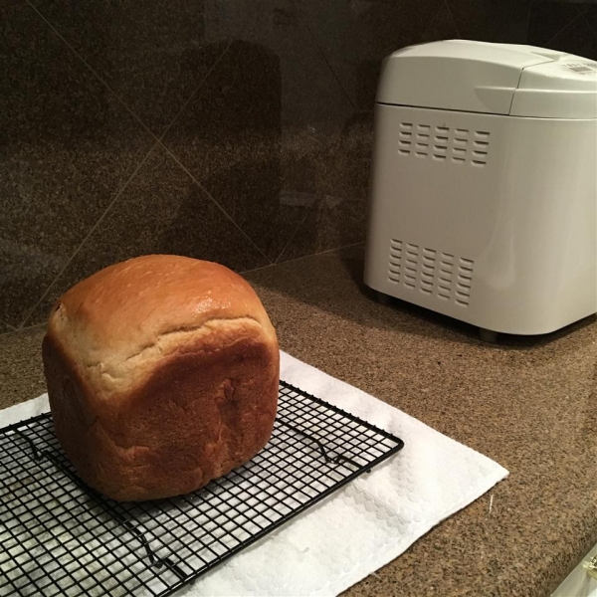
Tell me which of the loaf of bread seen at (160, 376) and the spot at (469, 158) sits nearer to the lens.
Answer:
The loaf of bread seen at (160, 376).
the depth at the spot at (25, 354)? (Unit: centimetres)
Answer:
~84.2 centimetres.
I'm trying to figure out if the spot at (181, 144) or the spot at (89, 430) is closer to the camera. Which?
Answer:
The spot at (89, 430).
